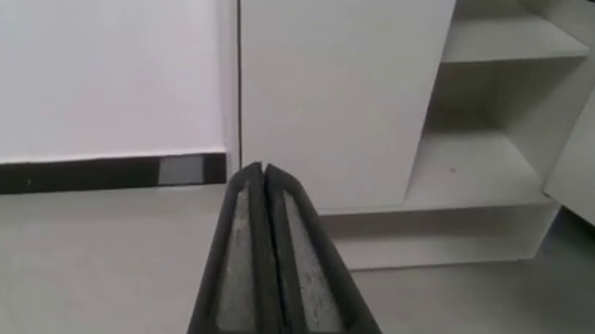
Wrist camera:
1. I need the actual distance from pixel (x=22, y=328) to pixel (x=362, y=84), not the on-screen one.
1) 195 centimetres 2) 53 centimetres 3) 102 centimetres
2
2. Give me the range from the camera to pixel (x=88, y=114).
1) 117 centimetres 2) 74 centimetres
2
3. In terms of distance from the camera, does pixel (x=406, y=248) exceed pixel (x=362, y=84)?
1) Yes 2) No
1
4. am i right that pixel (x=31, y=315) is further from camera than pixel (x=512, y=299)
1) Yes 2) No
2
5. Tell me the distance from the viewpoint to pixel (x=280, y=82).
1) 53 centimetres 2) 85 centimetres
1
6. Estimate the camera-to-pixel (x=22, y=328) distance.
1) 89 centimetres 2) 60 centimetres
2
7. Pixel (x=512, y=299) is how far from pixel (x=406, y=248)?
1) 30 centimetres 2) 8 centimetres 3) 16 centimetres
3
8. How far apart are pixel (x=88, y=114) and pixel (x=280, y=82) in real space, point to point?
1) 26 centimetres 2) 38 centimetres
2
